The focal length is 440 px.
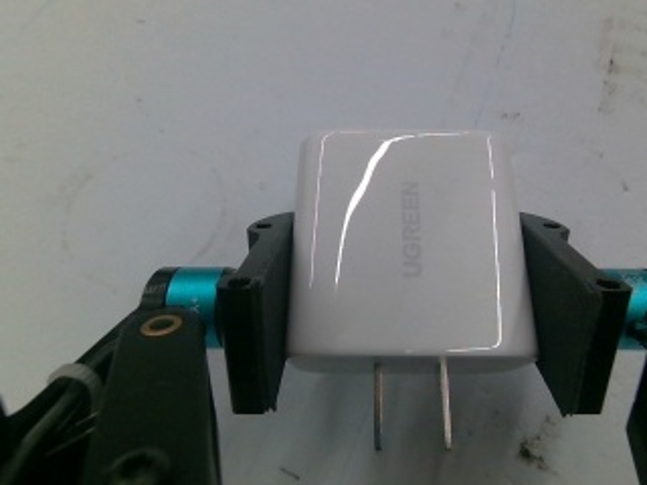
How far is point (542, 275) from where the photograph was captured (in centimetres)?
7.1

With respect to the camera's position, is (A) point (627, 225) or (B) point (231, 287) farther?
(A) point (627, 225)

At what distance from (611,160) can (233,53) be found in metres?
0.14

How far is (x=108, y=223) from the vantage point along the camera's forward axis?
144mm

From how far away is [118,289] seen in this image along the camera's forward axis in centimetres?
13.4

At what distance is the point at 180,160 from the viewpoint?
0.494 feet

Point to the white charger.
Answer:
(401, 251)

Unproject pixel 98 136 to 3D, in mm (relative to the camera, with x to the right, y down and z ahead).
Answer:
(-77, -37, 159)

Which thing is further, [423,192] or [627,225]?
[627,225]

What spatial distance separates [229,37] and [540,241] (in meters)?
0.15

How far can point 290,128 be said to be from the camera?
15.2cm

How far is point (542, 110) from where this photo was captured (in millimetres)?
144

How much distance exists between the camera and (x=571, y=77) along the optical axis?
0.15 meters

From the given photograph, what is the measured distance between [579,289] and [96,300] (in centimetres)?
12.6

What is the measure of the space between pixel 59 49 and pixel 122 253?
0.10m

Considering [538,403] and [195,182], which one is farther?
[195,182]

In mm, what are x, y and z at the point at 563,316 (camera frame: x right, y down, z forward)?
(37, 12, 65)

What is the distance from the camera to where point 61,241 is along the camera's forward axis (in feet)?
0.47
